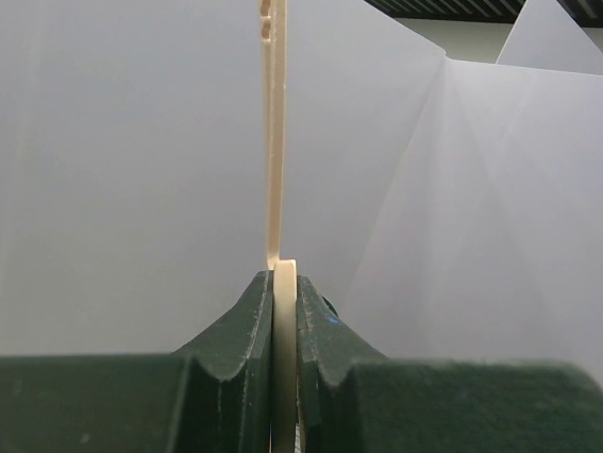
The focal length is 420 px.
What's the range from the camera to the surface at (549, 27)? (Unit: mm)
1216 millimetres, roughly.
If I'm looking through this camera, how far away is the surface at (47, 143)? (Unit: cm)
Close to 61.8 centimetres.
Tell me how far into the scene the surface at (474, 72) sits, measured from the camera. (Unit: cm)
Maybe 93.2 centimetres.
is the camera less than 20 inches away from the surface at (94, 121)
No.
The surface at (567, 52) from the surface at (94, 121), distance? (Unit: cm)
~138.1 centimetres
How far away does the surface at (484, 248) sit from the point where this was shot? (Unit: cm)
About 87.6 centimetres.
